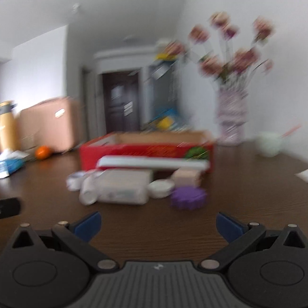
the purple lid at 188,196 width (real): 2.2in
